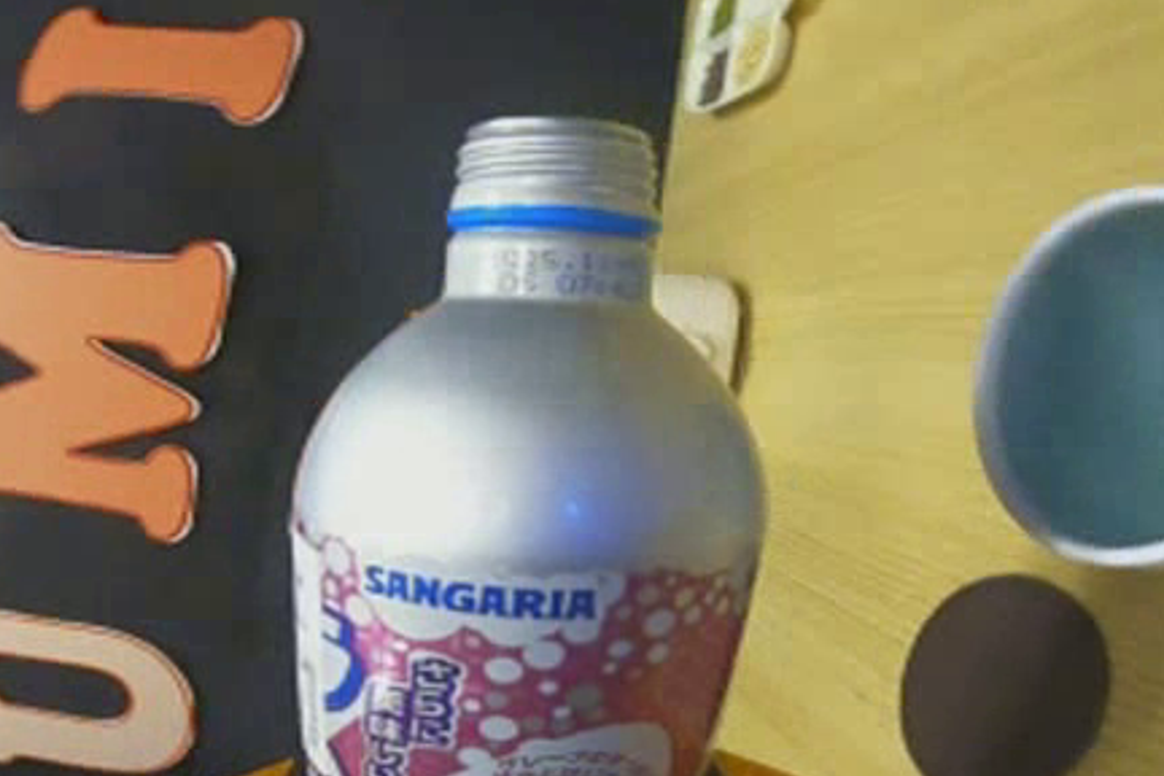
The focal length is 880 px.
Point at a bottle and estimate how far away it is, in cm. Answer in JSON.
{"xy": [524, 489], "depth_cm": 9.5}
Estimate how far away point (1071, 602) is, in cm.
17.7
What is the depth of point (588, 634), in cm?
9.7
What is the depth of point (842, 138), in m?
0.33
